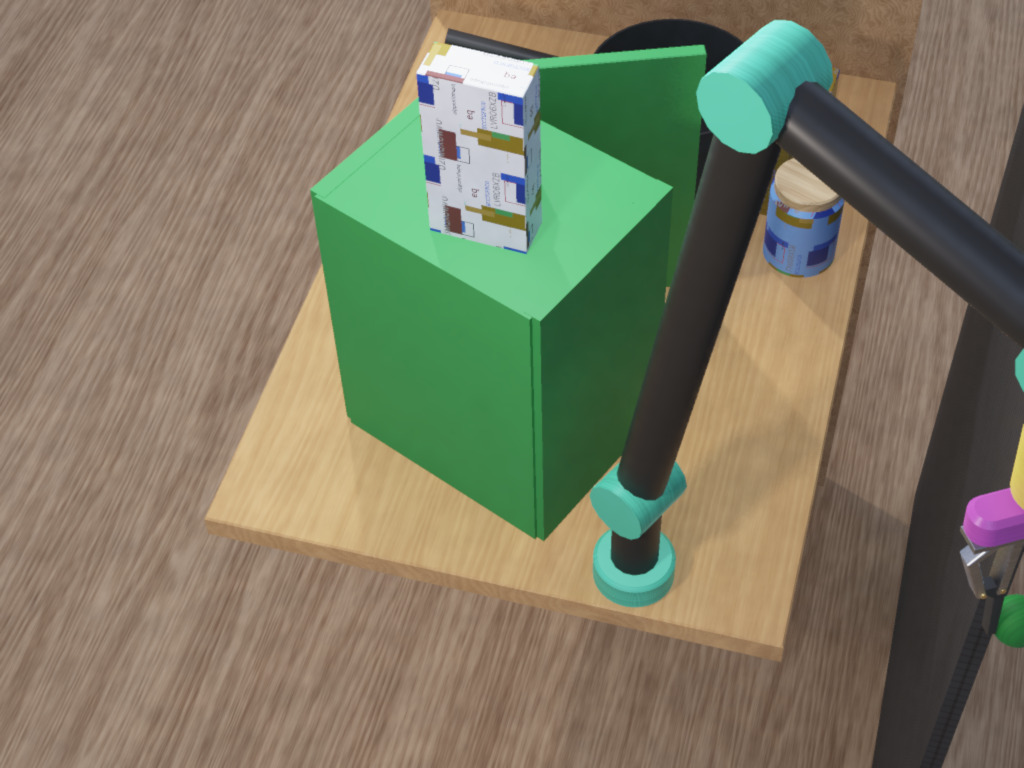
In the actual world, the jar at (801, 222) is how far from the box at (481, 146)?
1.8 ft

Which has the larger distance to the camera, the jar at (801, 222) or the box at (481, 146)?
The jar

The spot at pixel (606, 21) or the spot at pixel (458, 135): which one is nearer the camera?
The spot at pixel (458, 135)

